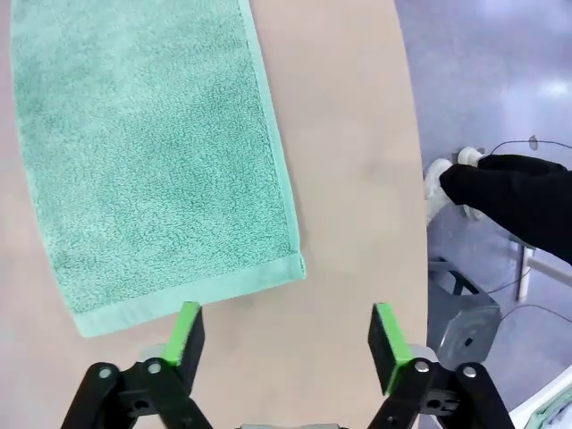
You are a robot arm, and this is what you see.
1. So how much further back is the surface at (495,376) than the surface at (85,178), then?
Approximately 137.0 centimetres
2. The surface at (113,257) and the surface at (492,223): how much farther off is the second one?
Approximately 109.9 centimetres
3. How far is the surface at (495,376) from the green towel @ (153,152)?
Approximately 219.5 centimetres
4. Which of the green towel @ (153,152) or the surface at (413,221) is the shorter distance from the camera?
The green towel @ (153,152)
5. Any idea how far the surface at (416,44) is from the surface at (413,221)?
Approximately 116.3 centimetres
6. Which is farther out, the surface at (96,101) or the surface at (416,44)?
The surface at (416,44)
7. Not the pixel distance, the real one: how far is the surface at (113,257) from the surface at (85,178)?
Approximately 5.9 centimetres
